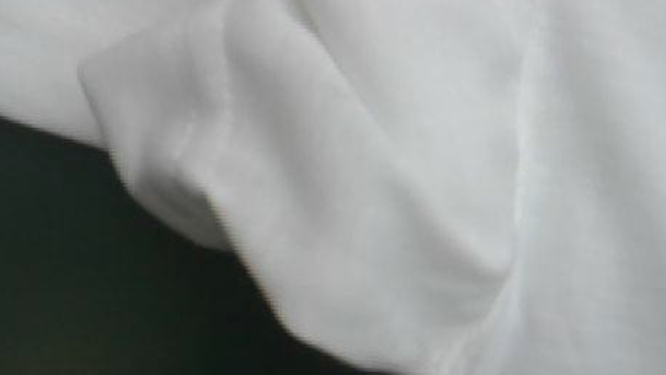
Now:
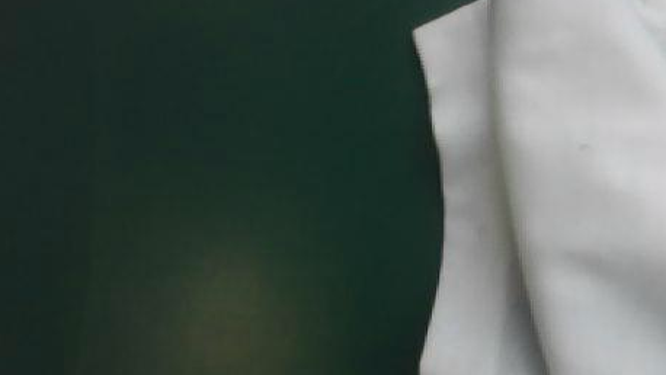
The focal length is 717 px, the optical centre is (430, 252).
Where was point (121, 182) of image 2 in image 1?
out of view
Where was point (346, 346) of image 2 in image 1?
out of view
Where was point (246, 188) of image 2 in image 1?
out of view
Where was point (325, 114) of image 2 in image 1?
out of view
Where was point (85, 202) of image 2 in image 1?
out of view
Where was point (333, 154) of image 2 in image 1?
out of view
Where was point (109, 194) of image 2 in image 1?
out of view
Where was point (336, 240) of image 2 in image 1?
out of view
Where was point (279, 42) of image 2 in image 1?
out of view
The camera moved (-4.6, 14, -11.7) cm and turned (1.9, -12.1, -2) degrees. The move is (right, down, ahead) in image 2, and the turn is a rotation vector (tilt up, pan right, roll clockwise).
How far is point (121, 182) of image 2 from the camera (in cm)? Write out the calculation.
In image 1: out of view, so can't triangulate
Depth ≈ 24.8 cm
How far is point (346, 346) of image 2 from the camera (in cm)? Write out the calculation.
In image 1: out of view, so can't triangulate
Depth ≈ 23.9 cm
